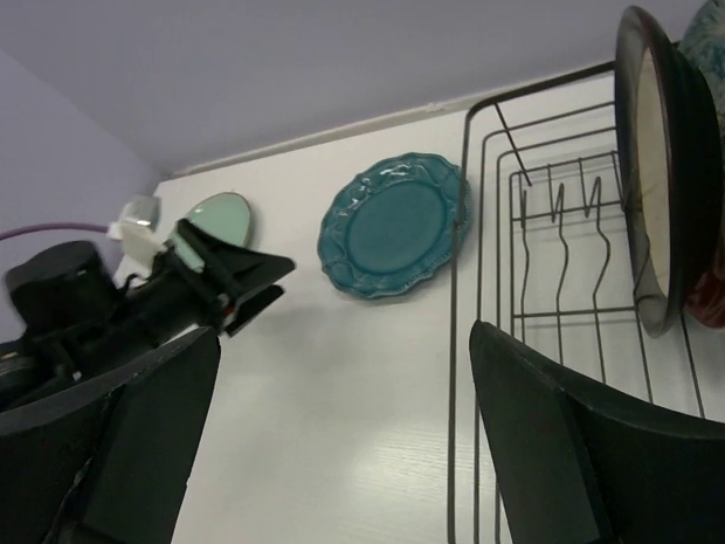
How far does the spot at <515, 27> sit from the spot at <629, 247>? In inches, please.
11.9 in
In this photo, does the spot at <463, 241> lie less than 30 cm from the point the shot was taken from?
no
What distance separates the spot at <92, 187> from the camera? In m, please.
0.865 m
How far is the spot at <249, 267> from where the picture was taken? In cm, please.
45.1 cm
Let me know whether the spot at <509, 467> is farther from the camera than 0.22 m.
no
